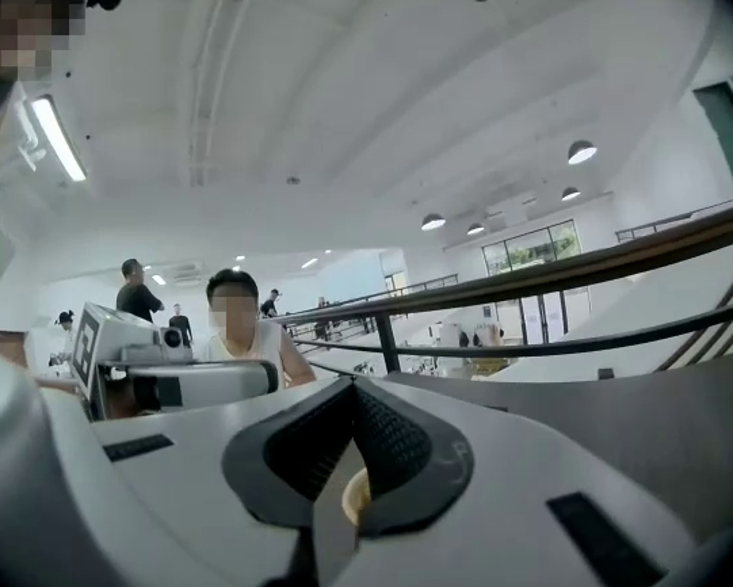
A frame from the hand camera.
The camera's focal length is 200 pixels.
In the comparison between the point at column 178, row 191 and the point at column 247, row 111, the closer to the camera is the point at column 247, row 111.
In the comparison between the point at column 400, row 100 and the point at column 305, row 373, the closer to the camera is the point at column 305, row 373.
In the comparison between the point at column 214, row 145 and the point at column 496, row 336, the closer to the camera is the point at column 214, row 145.
Seen from the camera, the point at column 235, row 340 lies at a depth of 0.70 metres.
The distance from the point at column 247, row 111 to the point at column 400, row 100 is 2.02 metres.
